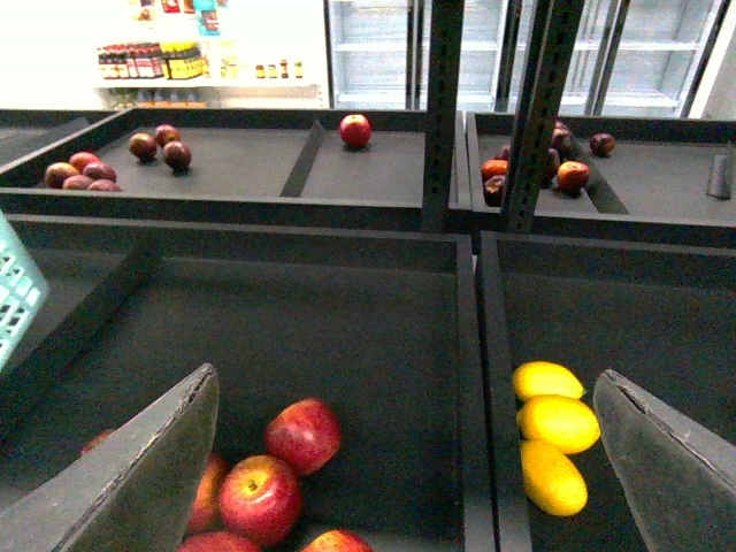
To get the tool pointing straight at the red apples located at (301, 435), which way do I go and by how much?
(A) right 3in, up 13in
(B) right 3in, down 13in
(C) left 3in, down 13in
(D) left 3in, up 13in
(C)
